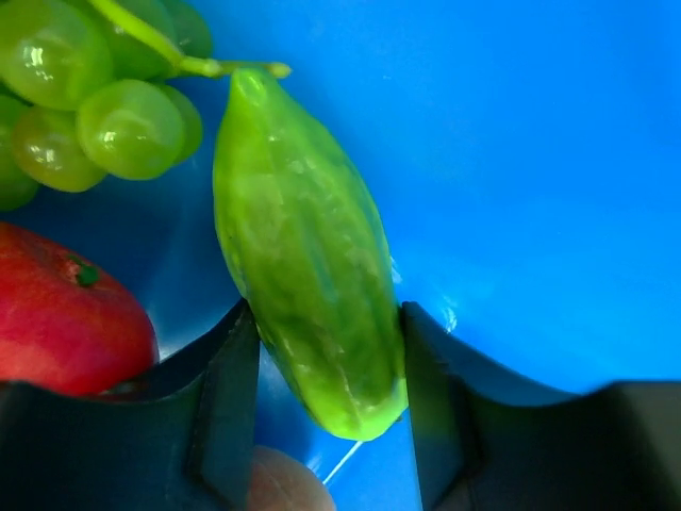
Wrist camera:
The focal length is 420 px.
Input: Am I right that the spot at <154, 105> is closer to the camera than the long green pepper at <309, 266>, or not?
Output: yes
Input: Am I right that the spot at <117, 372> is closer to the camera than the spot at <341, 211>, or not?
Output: yes
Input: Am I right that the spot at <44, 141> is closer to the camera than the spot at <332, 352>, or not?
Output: yes
